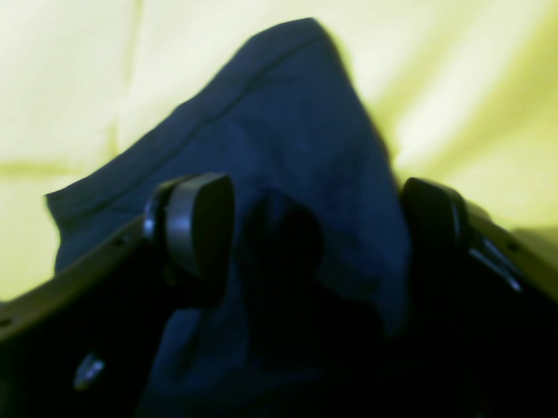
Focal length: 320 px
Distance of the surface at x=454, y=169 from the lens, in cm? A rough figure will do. 11 cm.
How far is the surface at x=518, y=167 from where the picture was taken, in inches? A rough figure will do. 4 in.
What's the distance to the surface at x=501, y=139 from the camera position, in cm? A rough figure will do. 10 cm.
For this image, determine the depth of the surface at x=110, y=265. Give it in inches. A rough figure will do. 3 in.
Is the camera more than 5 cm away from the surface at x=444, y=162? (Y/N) Y.
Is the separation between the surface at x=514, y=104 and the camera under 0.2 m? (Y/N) Y.
